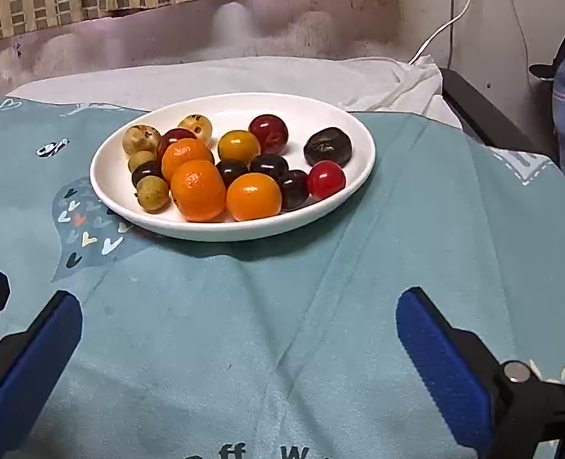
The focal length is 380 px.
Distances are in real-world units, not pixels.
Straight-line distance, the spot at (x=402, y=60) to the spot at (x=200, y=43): 25 inches.
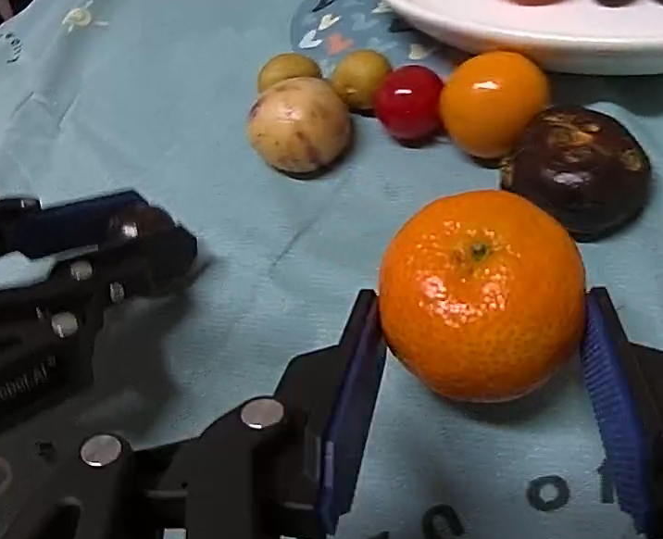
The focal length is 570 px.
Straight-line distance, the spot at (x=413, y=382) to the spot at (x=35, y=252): 6 inches.
